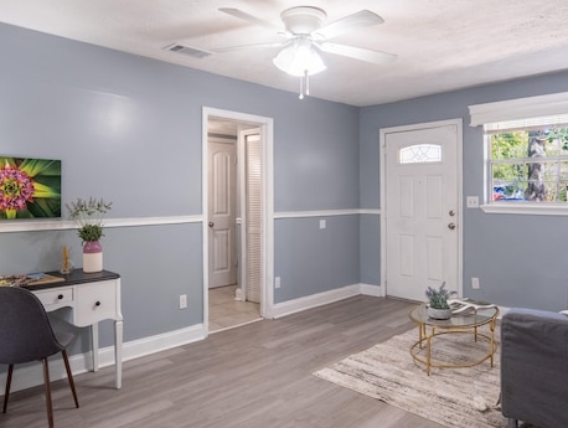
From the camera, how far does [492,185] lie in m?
4.75

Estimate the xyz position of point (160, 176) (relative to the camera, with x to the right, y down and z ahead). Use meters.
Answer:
(-1.06, -0.32, 3.80)

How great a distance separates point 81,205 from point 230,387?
1.71m

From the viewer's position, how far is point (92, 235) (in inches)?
125

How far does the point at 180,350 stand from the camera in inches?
151

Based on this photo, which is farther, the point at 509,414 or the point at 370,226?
the point at 370,226

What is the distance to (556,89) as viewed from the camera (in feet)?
13.6

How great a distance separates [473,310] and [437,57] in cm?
208

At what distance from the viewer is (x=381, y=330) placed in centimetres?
430

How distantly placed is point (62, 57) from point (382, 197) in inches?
152

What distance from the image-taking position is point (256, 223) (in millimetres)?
5305

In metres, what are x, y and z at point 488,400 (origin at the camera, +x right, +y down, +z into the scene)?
(1.27, 1.15, 2.82)

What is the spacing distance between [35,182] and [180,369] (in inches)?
67.6

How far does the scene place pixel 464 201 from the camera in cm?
486

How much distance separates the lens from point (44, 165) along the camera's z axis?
3.13 metres

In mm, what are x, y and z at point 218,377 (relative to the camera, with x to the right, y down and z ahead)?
(-470, 1176, 3291)

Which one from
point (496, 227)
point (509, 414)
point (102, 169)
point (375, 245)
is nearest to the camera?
point (509, 414)

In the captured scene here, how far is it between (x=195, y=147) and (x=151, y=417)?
224 cm

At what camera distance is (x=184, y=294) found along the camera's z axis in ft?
13.1

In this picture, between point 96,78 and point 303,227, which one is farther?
point 303,227

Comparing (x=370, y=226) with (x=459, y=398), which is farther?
(x=370, y=226)

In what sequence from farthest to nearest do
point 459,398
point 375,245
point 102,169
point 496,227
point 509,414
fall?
point 375,245 > point 496,227 > point 102,169 > point 459,398 > point 509,414

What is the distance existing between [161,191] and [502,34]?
2953 millimetres
